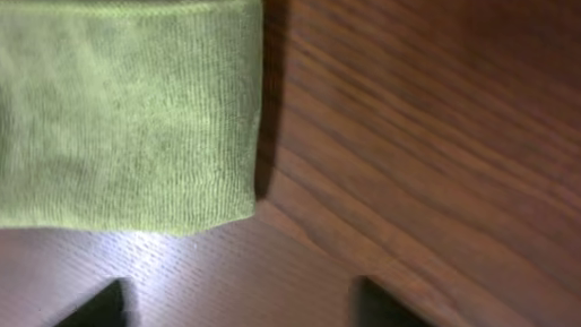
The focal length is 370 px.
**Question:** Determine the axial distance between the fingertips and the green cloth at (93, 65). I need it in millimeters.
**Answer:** 85 millimetres

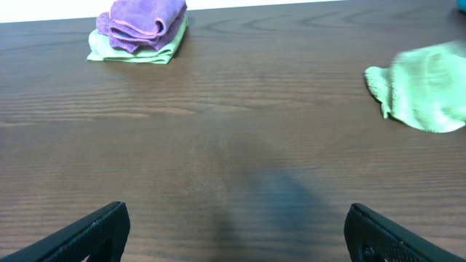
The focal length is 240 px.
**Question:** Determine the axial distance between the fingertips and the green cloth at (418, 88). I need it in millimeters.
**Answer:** 235 millimetres

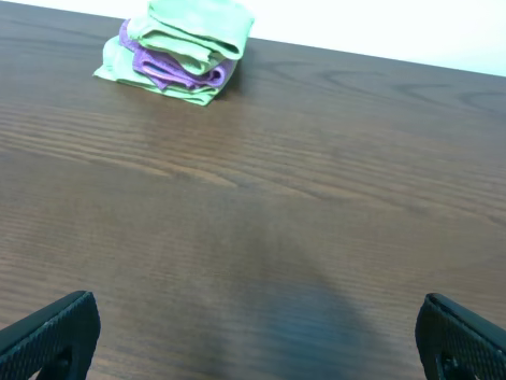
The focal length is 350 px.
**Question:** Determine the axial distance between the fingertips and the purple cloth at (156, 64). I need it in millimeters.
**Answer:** 337 millimetres

